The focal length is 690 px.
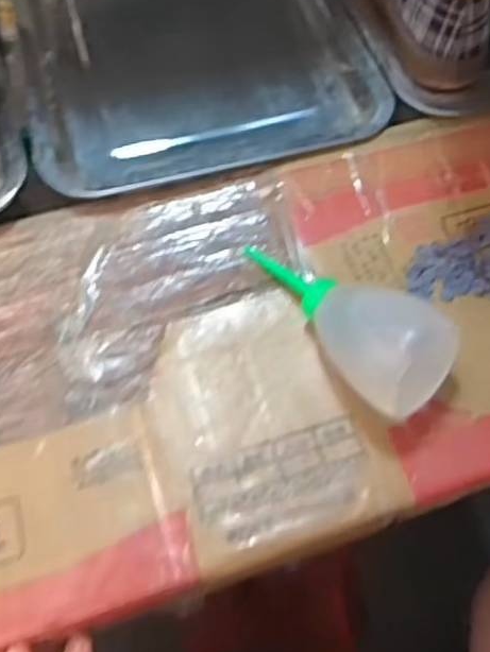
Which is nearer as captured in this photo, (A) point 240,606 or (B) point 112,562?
(B) point 112,562

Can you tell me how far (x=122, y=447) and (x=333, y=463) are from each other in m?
0.120

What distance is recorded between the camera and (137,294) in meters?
0.452

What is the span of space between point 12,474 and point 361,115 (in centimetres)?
34.8

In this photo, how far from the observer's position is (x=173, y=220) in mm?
478

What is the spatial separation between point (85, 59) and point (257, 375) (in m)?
0.300

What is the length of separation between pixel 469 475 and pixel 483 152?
0.242 m

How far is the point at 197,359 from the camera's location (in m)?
0.428

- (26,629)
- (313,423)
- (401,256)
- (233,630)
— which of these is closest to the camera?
(26,629)

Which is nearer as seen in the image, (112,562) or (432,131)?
(112,562)

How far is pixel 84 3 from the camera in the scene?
22.04 inches

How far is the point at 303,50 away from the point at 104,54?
6.26 inches

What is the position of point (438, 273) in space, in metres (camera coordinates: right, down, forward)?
(0.128, -0.035, 0.449)

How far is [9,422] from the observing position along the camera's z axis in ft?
1.369

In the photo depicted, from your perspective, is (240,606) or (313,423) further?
(240,606)

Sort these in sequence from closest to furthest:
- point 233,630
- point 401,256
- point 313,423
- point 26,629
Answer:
point 26,629 → point 313,423 → point 401,256 → point 233,630

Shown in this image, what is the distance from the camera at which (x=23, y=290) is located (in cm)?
45.8

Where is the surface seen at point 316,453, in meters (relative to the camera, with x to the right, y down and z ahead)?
(0.041, 0.072, 0.399)

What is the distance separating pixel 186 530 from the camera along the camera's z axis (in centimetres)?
38.1

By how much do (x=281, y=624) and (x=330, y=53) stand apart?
726 mm

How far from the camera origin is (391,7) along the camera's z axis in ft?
1.769

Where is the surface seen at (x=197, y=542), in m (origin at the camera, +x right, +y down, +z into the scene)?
(-0.025, 0.114, 0.378)

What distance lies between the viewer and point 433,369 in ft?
1.223
